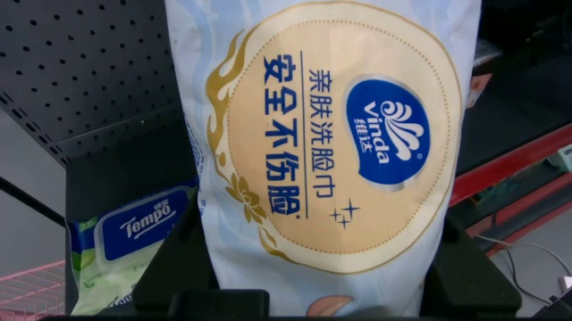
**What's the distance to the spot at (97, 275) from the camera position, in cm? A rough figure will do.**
28 cm.

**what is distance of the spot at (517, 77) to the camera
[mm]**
524 mm.

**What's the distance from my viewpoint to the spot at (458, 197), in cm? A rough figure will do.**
42 cm.

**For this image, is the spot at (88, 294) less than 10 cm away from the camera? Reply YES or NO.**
NO.

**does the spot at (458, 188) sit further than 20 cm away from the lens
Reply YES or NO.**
YES.

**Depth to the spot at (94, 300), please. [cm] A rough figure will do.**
27 cm.

